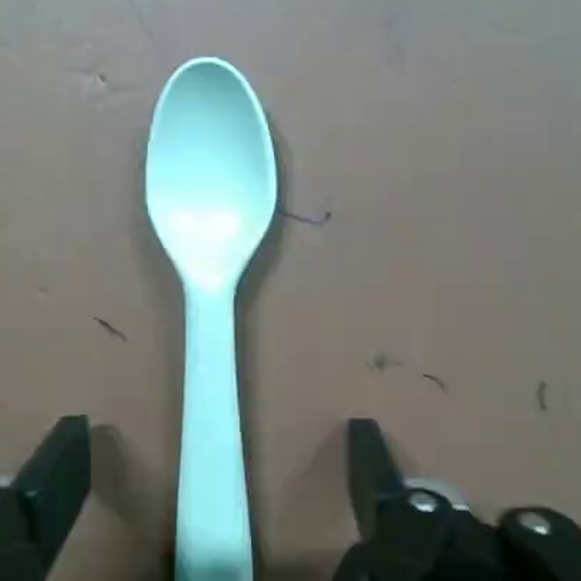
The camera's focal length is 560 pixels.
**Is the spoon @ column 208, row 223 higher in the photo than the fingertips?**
Yes.

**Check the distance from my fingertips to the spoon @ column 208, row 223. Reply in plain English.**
Close to 6.1 cm.

